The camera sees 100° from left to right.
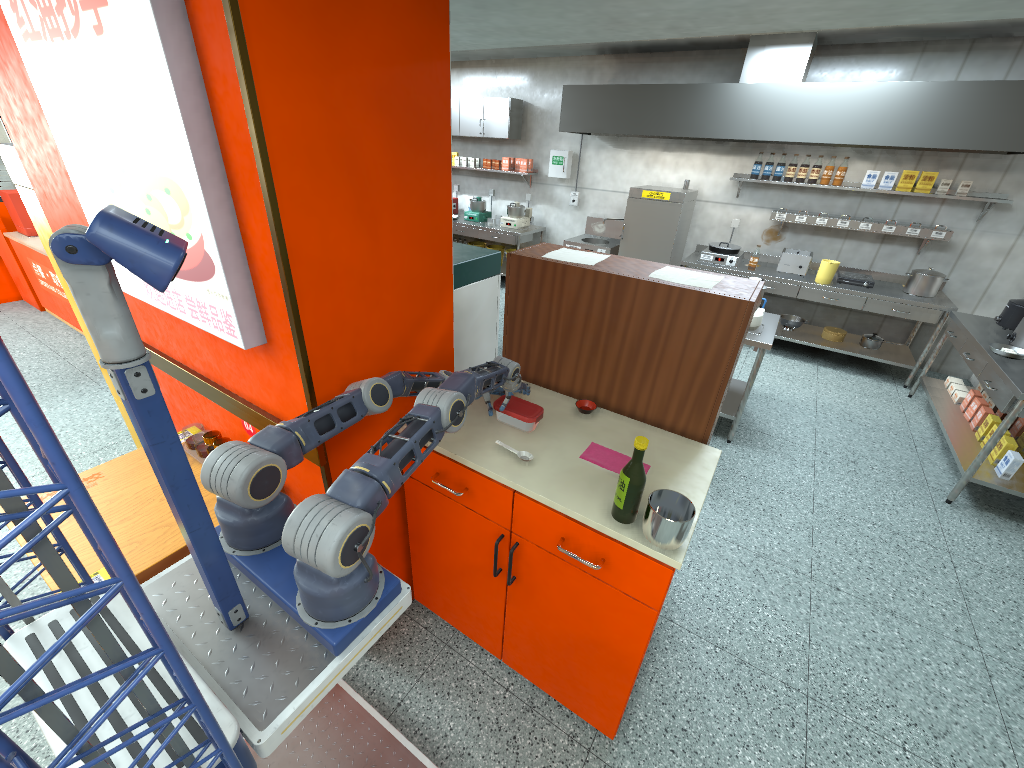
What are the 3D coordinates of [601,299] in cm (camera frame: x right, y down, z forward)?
(30.4, -28.7, 146.4)

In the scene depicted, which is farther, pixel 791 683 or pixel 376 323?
pixel 791 683

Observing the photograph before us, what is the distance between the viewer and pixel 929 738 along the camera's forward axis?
1574 millimetres

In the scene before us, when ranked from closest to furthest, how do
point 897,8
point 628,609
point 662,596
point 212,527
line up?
point 212,527 → point 662,596 → point 628,609 → point 897,8

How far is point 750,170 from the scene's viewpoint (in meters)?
4.600

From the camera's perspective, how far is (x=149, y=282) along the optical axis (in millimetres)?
493

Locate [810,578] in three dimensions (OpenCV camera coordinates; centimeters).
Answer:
(148.9, 97.0, 215.1)

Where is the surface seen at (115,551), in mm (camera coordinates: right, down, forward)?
(-320, 135, 348)

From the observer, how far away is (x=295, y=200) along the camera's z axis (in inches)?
37.45

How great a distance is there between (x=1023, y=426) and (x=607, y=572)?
11.808ft

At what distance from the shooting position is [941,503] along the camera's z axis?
105.71 inches

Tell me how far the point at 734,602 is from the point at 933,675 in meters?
0.755

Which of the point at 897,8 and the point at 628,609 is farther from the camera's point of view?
the point at 897,8

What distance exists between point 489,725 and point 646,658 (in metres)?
0.679

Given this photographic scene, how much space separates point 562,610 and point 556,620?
0.213ft

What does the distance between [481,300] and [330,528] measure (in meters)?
1.311

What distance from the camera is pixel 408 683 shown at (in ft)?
5.384

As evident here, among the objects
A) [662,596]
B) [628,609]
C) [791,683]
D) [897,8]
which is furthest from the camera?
[791,683]

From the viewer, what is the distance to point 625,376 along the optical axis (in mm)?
1527

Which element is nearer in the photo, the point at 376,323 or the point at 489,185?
the point at 376,323

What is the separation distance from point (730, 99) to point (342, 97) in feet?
13.425

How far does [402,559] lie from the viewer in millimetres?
1762

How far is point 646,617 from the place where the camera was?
115.0 cm
